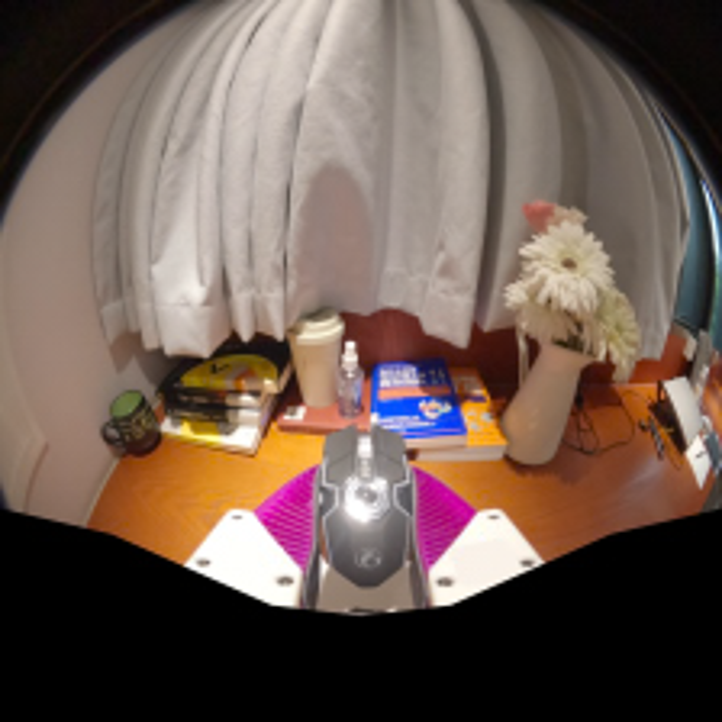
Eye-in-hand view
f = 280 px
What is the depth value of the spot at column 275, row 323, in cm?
36.0

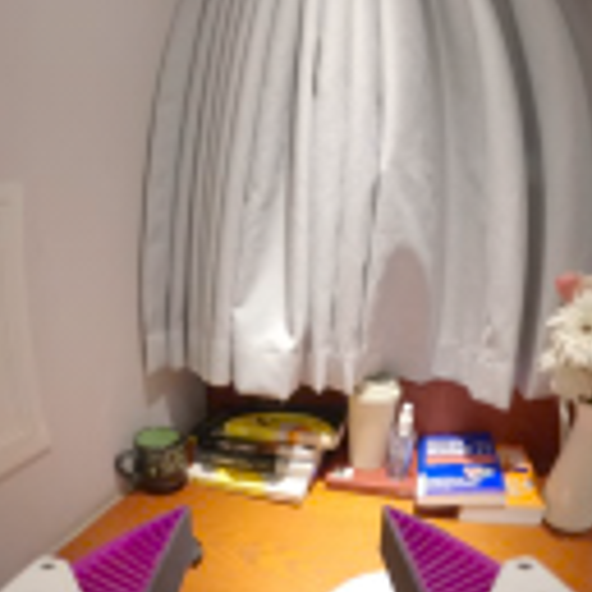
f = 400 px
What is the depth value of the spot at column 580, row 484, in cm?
45.0

